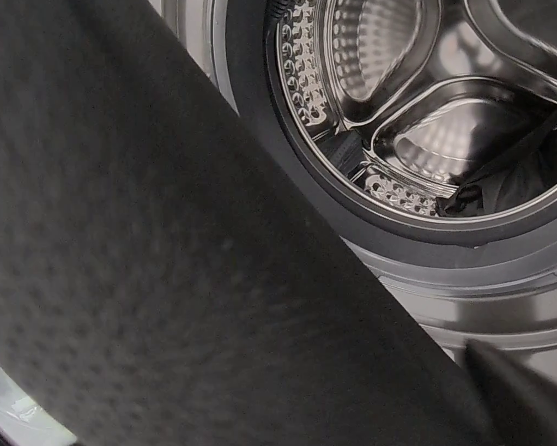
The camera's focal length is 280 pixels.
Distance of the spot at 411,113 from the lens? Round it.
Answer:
The depth is 0.41 m.
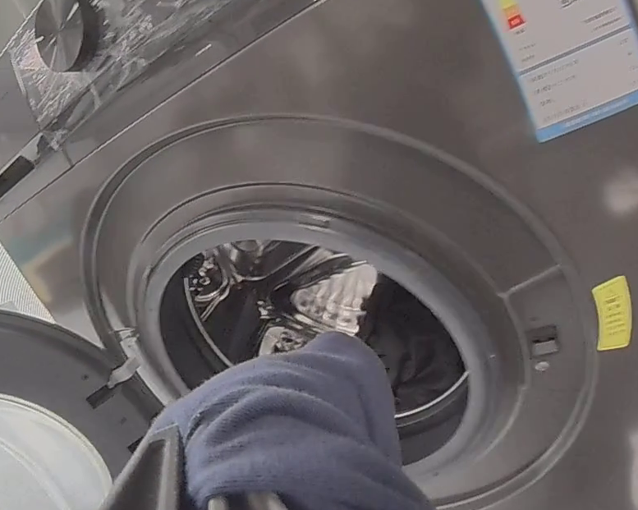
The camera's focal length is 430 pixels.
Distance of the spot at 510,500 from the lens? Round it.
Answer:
The depth is 0.38 m.
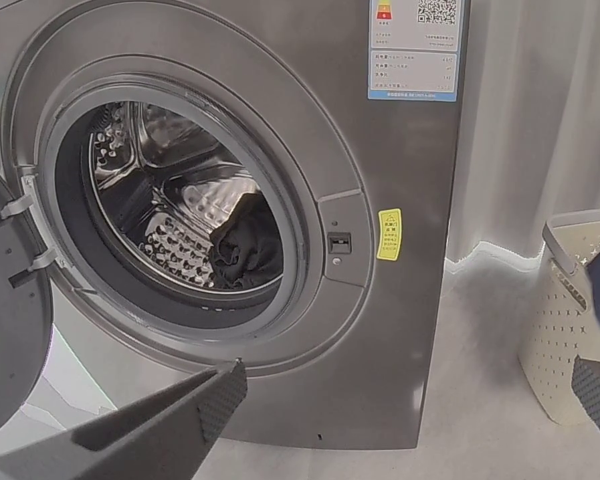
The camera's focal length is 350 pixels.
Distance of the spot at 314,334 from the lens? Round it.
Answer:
The depth is 0.41 m.
